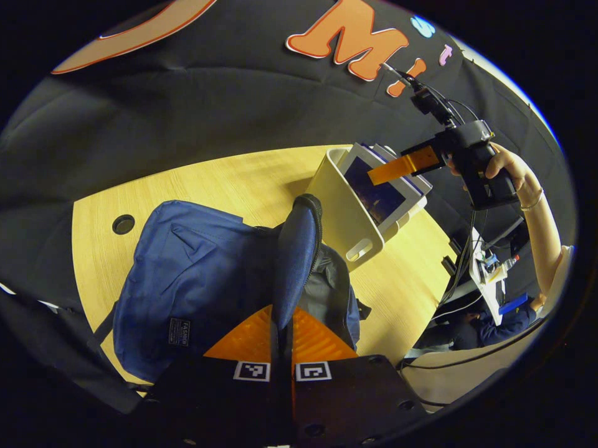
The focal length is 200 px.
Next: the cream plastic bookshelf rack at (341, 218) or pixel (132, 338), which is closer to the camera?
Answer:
pixel (132, 338)
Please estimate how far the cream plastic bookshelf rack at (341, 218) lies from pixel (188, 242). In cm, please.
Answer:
around 30.9 centimeters
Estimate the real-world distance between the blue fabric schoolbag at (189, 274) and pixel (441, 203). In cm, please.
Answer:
around 160.3 centimeters
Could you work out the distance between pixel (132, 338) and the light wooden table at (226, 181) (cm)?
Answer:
around 46.8 centimeters
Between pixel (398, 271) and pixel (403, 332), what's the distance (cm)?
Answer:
around 19.9 centimeters
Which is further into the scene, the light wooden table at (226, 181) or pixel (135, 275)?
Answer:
the light wooden table at (226, 181)
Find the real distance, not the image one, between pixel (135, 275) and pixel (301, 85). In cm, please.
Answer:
around 54.9 centimeters
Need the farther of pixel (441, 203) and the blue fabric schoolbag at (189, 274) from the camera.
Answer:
pixel (441, 203)
